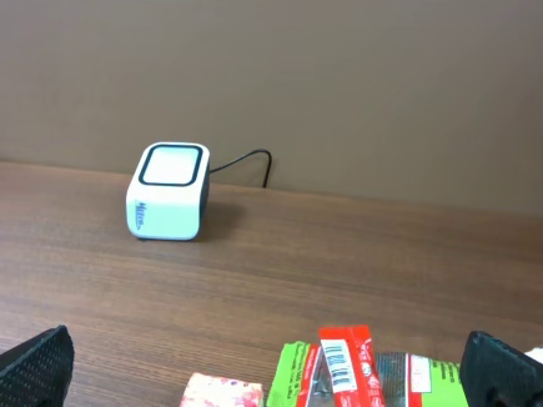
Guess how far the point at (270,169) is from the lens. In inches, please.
25.1 in
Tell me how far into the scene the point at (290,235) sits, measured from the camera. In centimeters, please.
51.5 cm
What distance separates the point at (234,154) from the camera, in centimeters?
63.7 cm
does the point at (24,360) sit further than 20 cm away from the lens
no
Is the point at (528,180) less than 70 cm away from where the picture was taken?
yes
